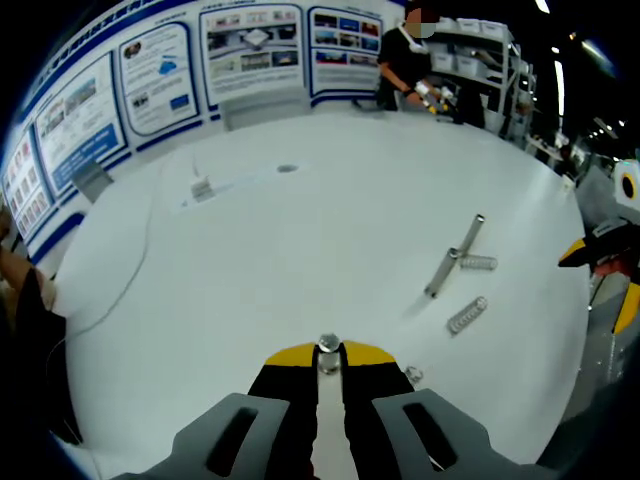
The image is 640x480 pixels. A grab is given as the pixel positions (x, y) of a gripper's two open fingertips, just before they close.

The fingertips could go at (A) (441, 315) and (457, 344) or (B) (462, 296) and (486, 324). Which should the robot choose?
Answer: B

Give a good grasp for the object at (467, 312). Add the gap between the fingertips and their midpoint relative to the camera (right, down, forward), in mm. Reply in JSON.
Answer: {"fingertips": [[451, 304], [475, 333]], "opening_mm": 39, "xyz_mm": [133, 70, 161]}

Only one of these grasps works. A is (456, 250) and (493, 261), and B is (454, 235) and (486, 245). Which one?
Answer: B

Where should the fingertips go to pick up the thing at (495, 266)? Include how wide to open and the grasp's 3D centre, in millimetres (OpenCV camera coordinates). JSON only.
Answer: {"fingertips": [[461, 241], [484, 245]], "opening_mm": 34, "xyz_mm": [170, -1, 198]}

